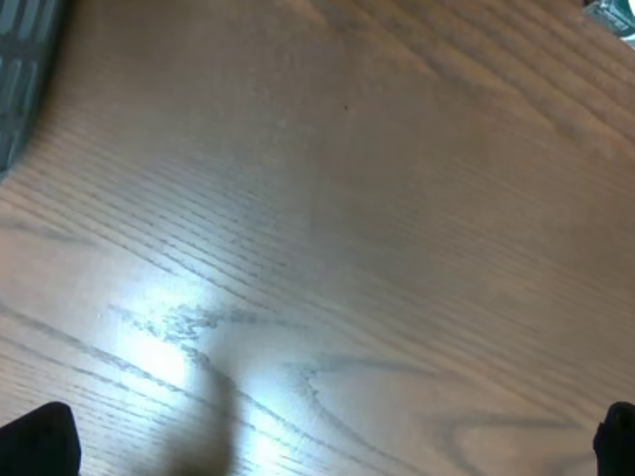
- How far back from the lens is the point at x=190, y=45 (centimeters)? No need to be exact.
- 33 centimeters.
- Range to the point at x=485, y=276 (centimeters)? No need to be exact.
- 36 centimeters.
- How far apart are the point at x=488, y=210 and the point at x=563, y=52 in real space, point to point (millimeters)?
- 109 millimeters.
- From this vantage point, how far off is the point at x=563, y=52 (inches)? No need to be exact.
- 13 inches.
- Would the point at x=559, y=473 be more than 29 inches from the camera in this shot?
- No.
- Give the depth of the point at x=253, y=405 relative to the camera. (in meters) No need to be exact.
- 0.38 meters.
